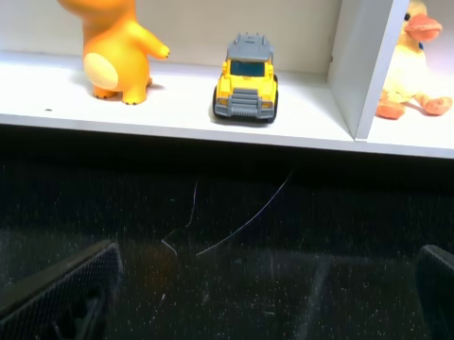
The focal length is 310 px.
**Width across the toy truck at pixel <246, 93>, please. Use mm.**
Approx. 53 millimetres.

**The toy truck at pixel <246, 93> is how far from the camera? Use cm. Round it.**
Approx. 28 centimetres.

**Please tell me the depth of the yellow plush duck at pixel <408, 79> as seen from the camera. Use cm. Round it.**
Approx. 33 centimetres.

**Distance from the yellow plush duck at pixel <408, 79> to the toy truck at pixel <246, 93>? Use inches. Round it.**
Approx. 7 inches.

